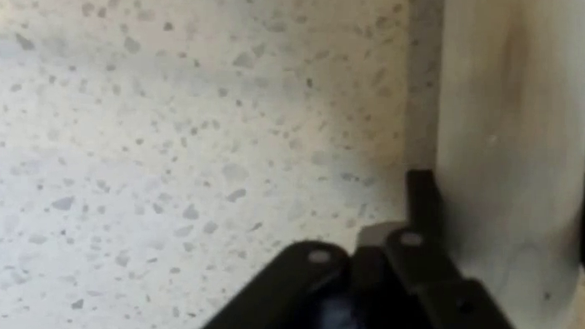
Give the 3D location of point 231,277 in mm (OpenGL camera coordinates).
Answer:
(-17, -32, -181)

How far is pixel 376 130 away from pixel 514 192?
4.3cm

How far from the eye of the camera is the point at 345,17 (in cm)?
15.1

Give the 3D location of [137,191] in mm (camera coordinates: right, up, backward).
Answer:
(-39, -7, -167)

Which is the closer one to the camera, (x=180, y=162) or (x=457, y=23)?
(x=457, y=23)

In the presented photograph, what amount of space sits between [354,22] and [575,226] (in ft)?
0.25

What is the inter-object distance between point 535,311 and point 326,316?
63 mm

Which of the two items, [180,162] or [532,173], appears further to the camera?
[180,162]

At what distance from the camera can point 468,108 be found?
0.14 meters

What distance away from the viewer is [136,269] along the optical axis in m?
0.18

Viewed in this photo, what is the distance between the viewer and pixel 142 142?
16.1 cm

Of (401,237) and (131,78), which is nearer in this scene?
(401,237)

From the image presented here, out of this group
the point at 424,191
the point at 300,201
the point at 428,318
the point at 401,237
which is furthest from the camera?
the point at 300,201

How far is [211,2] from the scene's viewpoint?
148mm

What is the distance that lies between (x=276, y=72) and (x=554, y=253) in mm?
82

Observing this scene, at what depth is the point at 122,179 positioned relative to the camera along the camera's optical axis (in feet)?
0.54

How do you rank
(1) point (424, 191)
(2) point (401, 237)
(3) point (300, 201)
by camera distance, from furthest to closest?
(3) point (300, 201)
(1) point (424, 191)
(2) point (401, 237)

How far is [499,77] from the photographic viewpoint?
0.13 m

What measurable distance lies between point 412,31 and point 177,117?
0.06 m

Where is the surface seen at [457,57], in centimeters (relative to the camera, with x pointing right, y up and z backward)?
(3.9, 2.5, -13.9)

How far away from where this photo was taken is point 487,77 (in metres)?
0.13

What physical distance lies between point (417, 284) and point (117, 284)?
101 millimetres

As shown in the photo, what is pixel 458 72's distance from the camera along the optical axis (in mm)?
140
